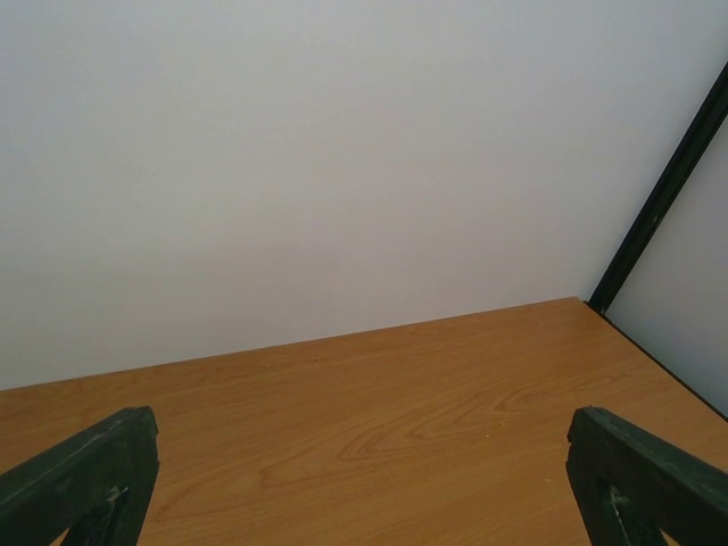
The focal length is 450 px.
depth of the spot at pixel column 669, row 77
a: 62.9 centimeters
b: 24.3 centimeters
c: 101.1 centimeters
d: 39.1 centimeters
a
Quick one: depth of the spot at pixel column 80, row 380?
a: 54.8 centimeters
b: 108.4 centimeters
a
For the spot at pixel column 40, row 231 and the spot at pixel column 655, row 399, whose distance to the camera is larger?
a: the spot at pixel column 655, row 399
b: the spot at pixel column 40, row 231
a
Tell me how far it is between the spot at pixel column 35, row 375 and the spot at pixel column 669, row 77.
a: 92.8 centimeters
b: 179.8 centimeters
a
